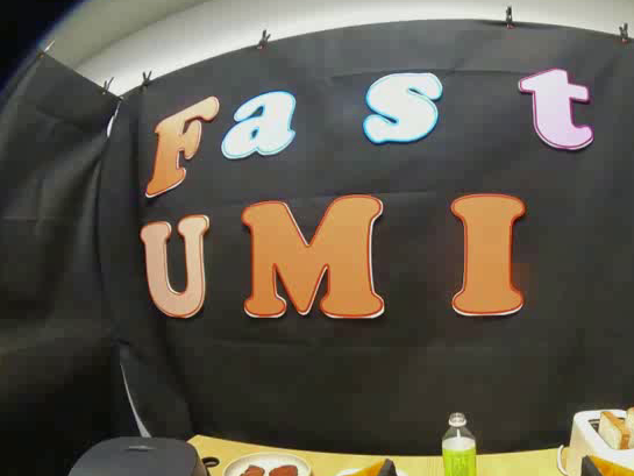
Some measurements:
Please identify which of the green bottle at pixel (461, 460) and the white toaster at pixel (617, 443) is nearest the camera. Going with the white toaster.
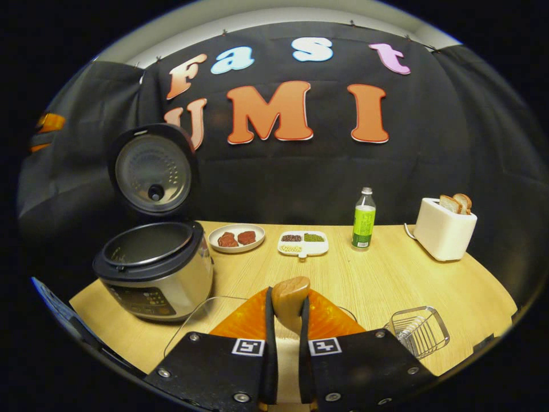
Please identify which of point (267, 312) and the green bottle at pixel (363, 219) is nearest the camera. Going with point (267, 312).
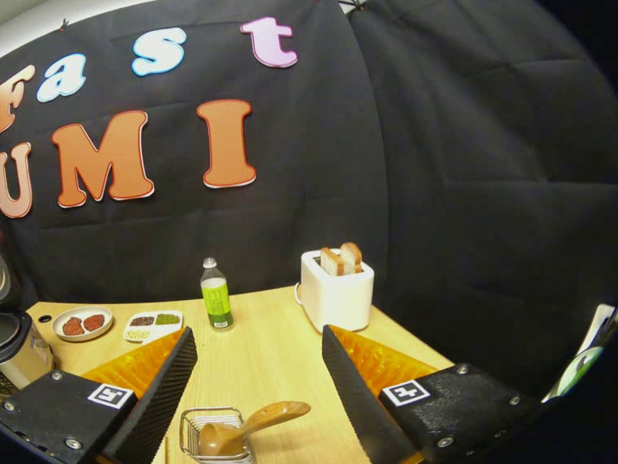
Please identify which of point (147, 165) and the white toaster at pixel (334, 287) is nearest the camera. Going with the white toaster at pixel (334, 287).
